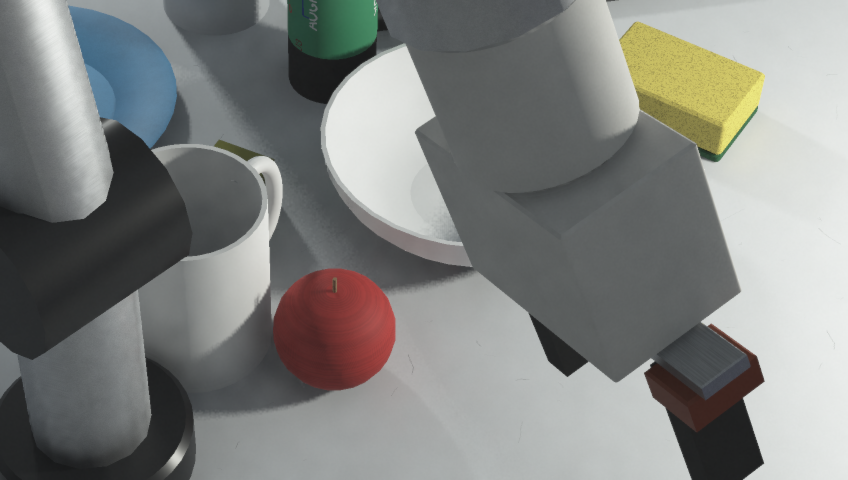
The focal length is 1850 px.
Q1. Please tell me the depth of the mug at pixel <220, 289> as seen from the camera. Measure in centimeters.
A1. 101.7 cm

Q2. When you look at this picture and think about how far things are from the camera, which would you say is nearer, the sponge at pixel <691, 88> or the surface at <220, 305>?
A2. The surface at <220, 305>

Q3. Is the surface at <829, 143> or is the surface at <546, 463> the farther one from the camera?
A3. The surface at <829, 143>

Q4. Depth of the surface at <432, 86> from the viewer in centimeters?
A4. 52.4 cm

